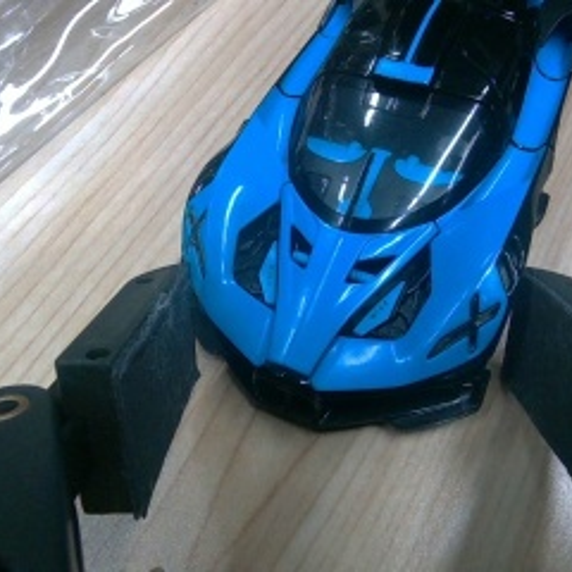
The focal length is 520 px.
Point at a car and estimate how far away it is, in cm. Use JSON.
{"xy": [365, 206], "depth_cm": 8.9}
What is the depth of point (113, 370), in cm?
6.5
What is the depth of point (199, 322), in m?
0.096
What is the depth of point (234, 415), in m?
0.107
